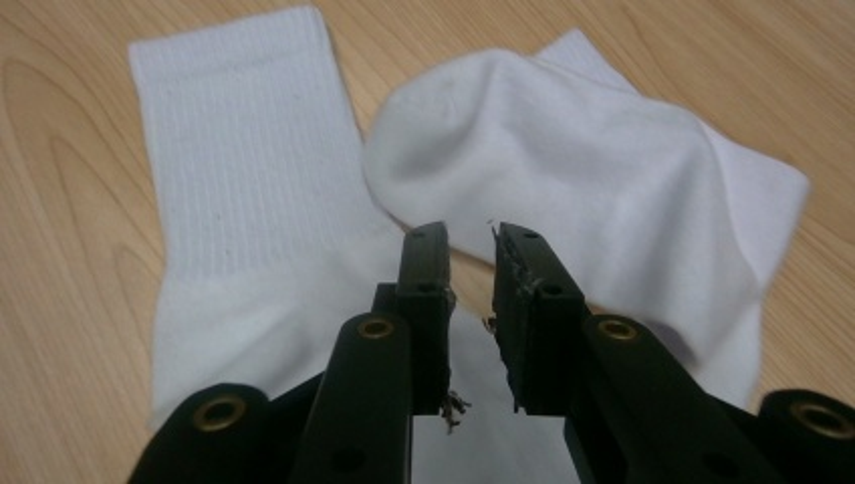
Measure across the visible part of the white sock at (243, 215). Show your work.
Real size: about 6.9 cm
Edge pixels: (162, 220), (375, 207)
Size in pixels = sqrt((375 - 162)^2 + (220 - 207)^2) = 213 px
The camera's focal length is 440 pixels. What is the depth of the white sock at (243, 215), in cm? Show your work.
Distance = focal length * real size / size in pixels = 440 * 6.9 / 213 = 14.3 cm
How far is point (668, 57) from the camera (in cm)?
19.2
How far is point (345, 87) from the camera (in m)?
0.170
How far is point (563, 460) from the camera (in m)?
0.131
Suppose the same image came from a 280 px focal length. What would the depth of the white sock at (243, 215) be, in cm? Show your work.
Distance = focal length * real size / size in pixels = 280 * 6.9 / 213 = 9.1 cm
